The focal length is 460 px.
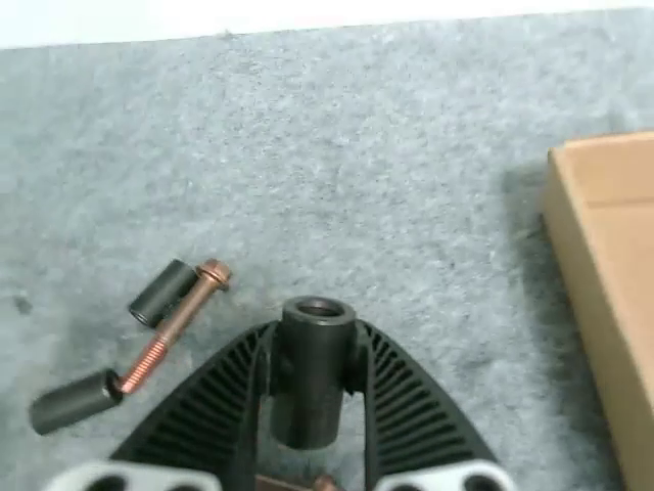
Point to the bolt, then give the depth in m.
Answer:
[169,329], 0.215 m

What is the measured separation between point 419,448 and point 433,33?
355mm

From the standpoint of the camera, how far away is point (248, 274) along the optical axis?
0.239m

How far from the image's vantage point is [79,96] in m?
0.401

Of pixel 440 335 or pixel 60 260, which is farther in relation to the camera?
pixel 60 260

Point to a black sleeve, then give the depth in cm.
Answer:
[310, 399], 12.1 cm

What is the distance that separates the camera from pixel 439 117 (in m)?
0.298

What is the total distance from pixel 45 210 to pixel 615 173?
33.2 cm

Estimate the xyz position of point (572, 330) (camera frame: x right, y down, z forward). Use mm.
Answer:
(96, 35, 191)

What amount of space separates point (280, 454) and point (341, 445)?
2.4 cm

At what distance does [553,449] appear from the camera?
16.5cm

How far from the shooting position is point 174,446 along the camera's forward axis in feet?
0.259

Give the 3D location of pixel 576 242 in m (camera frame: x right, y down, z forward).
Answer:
(0.092, -0.001, 0.180)

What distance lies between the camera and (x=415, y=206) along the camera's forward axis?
9.88 inches

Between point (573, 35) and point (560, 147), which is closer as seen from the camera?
point (560, 147)

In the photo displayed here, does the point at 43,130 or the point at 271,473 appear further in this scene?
the point at 43,130

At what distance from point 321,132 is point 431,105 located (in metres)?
0.075

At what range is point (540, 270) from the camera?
0.212 meters

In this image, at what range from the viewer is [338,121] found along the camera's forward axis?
1.030 feet
